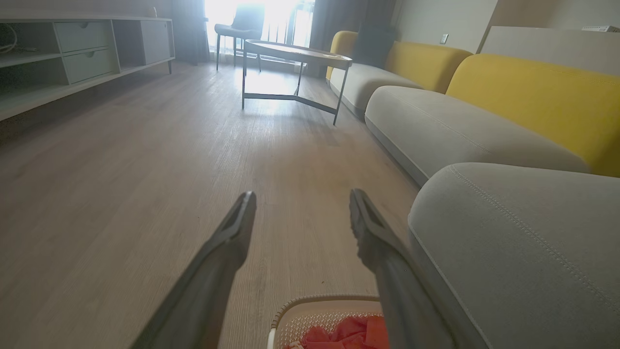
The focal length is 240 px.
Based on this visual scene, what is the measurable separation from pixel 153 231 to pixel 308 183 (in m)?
0.594

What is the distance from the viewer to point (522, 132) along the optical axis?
975 millimetres

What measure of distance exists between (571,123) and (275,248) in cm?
143.7

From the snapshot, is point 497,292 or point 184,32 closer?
point 497,292

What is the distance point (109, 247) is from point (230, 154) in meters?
0.632

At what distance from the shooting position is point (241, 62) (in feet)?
10.762

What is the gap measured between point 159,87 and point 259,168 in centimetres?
145.7

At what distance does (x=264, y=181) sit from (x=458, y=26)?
2374 millimetres

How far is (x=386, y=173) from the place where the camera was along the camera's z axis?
125.0 centimetres

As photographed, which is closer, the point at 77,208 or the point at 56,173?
the point at 77,208

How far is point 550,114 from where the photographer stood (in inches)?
44.59

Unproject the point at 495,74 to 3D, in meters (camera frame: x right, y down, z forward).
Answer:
(1.155, -0.559, 1.416)

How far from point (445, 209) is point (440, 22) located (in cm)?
265.6

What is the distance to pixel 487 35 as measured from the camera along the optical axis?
186.6cm

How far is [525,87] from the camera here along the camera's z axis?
1.250 metres

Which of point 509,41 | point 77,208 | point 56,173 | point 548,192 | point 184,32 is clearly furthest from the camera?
point 184,32

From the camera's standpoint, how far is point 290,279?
0.630 meters

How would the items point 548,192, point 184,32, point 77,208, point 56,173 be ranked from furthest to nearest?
point 184,32
point 56,173
point 77,208
point 548,192

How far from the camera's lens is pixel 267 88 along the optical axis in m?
2.392

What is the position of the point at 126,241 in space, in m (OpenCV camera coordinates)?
(-0.518, 0.217, 0.664)

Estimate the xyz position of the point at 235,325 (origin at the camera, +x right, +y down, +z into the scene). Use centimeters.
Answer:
(-15.8, 35.0, 51.1)

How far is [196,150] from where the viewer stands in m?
1.157

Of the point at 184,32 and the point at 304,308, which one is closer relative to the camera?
the point at 304,308
